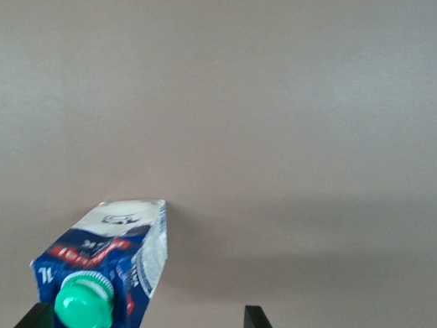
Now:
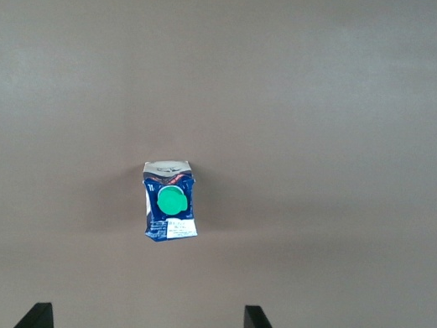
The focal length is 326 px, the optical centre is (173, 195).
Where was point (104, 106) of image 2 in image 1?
[35, 121]
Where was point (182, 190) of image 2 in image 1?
[108, 280]
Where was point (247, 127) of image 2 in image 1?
[255, 146]
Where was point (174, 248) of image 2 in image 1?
out of view
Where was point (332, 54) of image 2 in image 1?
[391, 25]
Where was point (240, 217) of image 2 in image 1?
[247, 284]
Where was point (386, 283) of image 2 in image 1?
out of view
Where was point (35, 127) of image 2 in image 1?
out of view
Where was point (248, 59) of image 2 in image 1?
[253, 40]
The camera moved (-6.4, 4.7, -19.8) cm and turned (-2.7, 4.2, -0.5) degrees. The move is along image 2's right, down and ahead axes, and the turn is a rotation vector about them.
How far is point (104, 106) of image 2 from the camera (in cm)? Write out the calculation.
In image 1: (35, 121)
Lens distortion: small
Corrected for the turn = (35, 121) rotated by (2.7, -4.2, 0.5) degrees = (5, 100)
Parallax in x = 5 - 104 = -99 px
Pixels from centre = 5 - 173 = -168 px
Depth = (focal length × move right - pixels from centre × move ahead) / parallax = (326 × (-6.4) - (-168) × (-19.8)) / (-99) = (-2086.4 - 3326.4) / (-99) = -5412.8 / (-99) = 54.7 cm
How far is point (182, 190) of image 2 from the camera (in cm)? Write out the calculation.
In image 1: (108, 280)
Lens distortion: small
Corrected for the turn = (108, 280) rotated by (2.7, -4.2, 0.5) degrees = (83, 264)
Parallax in x = 83 - 182 = -99 px
Pixels from centre = 83 - 173 = -90 px
Depth = (focal length × move right - pixels from centre × move ahead) / parallax = (326 × (-6.4) - (-90) × (-19.8)) / (-99) = (-2086.4 - 1782) / (-99) = -3868.4 / (-99) = 39.1 cm
